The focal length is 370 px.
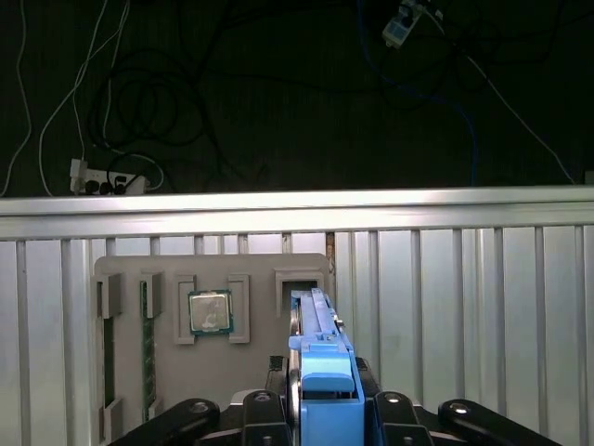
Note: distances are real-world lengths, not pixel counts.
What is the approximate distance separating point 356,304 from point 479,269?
0.395ft

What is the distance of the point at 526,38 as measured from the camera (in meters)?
1.190

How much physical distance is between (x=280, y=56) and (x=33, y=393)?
3.609 ft

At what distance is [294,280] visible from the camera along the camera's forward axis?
30.0cm

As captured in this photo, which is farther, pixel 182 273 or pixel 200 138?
pixel 200 138

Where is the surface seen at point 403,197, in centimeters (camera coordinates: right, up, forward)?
(9.8, 2.8, 33.9)

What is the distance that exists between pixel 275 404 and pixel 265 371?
232mm

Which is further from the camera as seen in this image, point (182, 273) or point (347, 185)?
point (347, 185)

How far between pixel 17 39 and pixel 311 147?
0.986 meters

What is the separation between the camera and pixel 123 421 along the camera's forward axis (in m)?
0.316

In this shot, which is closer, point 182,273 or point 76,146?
point 182,273

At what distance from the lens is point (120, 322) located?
0.319m

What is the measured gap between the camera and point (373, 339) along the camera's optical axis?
33.7cm

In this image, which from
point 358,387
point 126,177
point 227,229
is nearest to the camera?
point 358,387

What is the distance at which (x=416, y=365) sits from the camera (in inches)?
13.31

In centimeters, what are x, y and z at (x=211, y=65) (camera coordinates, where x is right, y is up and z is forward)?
(-27.2, 51.3, 115.4)

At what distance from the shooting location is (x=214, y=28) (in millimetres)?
1152

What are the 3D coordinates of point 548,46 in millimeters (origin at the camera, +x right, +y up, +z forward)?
(829, 595, 1195)

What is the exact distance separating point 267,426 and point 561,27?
1576mm

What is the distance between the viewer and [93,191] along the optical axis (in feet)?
3.670

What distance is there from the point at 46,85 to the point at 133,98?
0.906ft

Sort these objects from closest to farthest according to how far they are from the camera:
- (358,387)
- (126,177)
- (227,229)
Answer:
1. (358,387)
2. (227,229)
3. (126,177)

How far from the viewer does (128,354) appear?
1.049 feet
